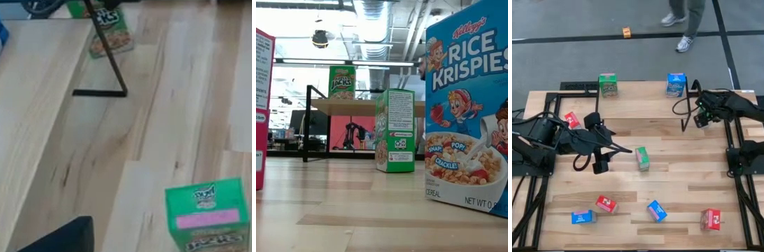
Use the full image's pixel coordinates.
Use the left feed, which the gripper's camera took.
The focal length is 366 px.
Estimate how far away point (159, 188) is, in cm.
48.1
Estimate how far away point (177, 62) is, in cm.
57.6
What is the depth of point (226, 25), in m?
0.591
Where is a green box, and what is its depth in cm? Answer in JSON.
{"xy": [206, 221], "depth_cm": 32.0}
